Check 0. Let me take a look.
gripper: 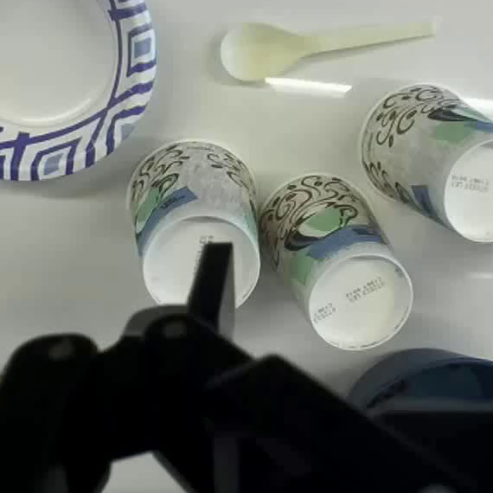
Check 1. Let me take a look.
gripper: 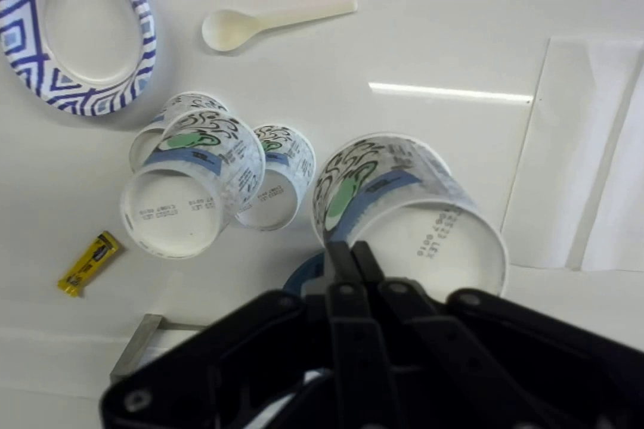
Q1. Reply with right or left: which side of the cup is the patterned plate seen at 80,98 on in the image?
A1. left

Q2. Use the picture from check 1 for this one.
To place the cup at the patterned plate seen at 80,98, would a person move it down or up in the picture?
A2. up

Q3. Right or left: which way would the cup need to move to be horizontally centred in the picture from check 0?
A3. left

